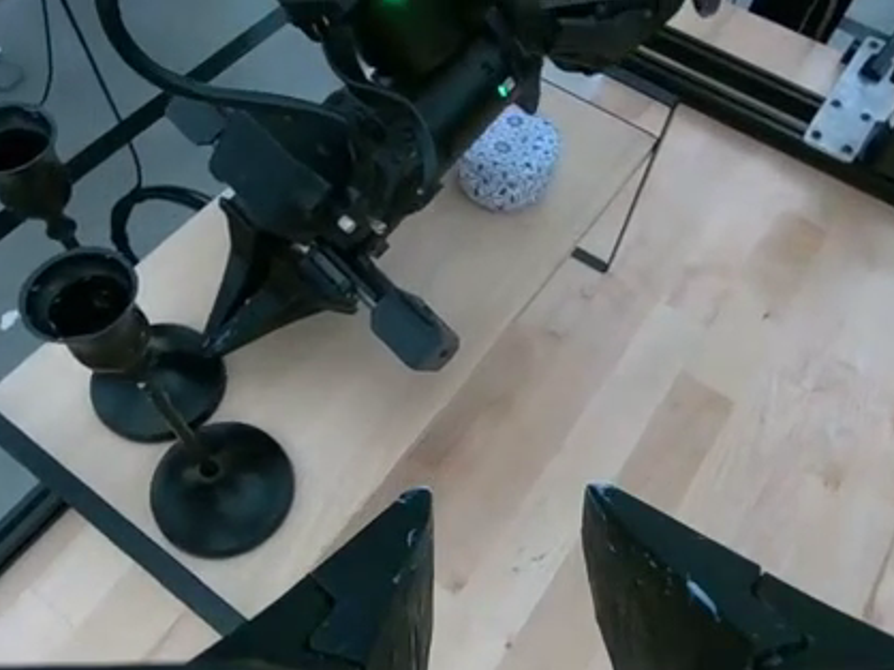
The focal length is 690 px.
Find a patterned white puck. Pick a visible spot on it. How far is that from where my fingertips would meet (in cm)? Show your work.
Where the fingertips would meet: at (504, 511), depth ≈ 11.0 cm
Patterned white puck: at (512, 157), depth ≈ 39.8 cm
Ahead = object depth − fingertip depth = 39.8 − 11.0 = 28.8 cm
Right of the fingertips ≈ 3.2 cm
Down from the fingertips ≈ -15.3 cm
Straight-line distance = √(ahead² + right² + down²) = √(28.8² + 3.2² + (-15.3)²) = 32.8 cm
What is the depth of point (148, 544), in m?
0.299
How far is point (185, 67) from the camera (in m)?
1.930
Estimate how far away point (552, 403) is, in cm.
53.8
